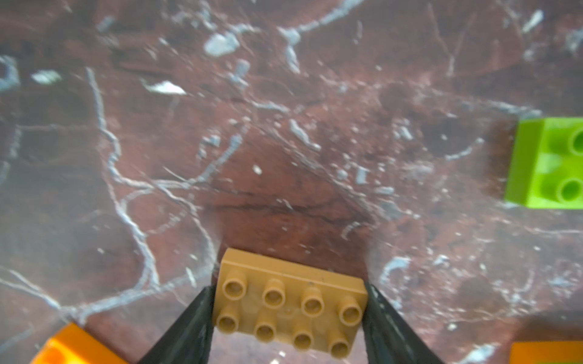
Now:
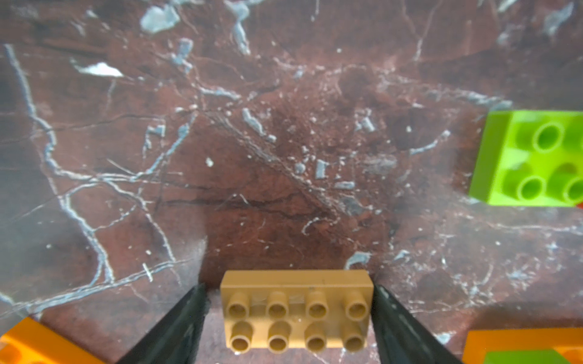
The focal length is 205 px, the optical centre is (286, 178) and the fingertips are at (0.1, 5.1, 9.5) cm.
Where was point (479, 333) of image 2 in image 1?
[523, 345]
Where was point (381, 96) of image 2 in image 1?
[417, 108]
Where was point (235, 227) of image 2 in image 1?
[278, 232]
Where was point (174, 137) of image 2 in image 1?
[225, 147]
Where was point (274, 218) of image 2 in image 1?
[316, 223]
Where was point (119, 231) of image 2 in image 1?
[168, 236]
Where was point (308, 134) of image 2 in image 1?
[349, 143]
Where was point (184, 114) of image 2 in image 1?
[237, 126]
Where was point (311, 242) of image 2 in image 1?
[350, 247]
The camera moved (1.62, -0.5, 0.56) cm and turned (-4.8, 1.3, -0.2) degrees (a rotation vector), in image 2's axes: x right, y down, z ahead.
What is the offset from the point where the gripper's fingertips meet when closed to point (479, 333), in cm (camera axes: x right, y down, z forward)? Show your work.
In image 1: (523, 345)
Lens distortion: small, but non-square pixels can throw off triangulation
Estimated depth ≈ 10.2 cm
Right of the camera ≈ 9.6 cm
Down from the camera ≈ 7.2 cm
From the fingertips = (right, down, depth) - fingertips = (9.6, 7.2, 10.2) - (0.1, 5.1, 9.5) = (9.5, 2.1, 0.7) cm
Between the fingers? no
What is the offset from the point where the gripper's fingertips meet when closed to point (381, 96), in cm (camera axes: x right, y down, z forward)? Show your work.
In image 1: (417, 108)
Lens distortion: small
With the camera's turn undone = (417, 108) rotated by (4.8, -1.3, 0.2) degrees = (415, 90)
Parallax in x = 415 - 381 = 34 px
Pixels from centre = 415 - 286 = 129 px
Depth = (focal length × move right - pixels from centre × move ahead) / parallax = (205 × 1.62 - 129 × 0.56) / 34 = (332.1 - 72.24) / 34 = 259.86 / 34 = 7.6 cm
Right of the camera ≈ 3.5 cm
Down from the camera ≈ -2.9 cm
From the fingertips = (right, down, depth) - fingertips = (3.5, -2.9, 7.6) - (0.1, 5.1, 9.5) = (3.4, -8.0, -1.9) cm
Between the fingers? no
